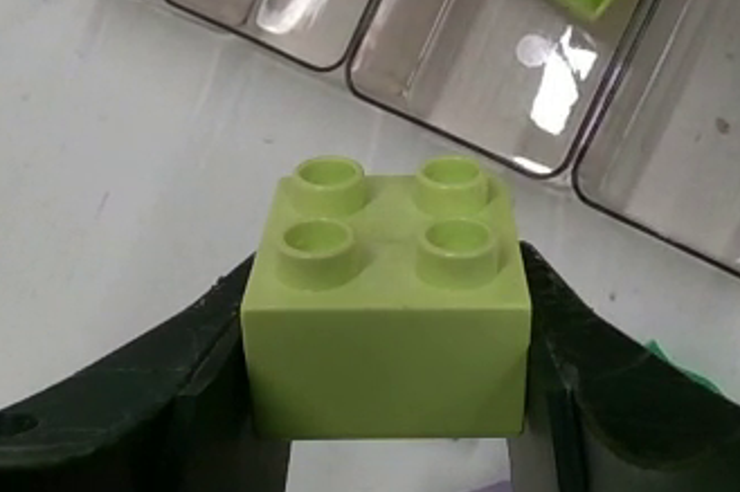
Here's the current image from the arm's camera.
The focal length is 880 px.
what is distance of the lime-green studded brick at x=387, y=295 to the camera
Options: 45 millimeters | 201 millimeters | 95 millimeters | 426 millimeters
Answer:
95 millimeters
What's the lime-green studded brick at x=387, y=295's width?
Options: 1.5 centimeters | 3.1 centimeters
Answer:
3.1 centimeters
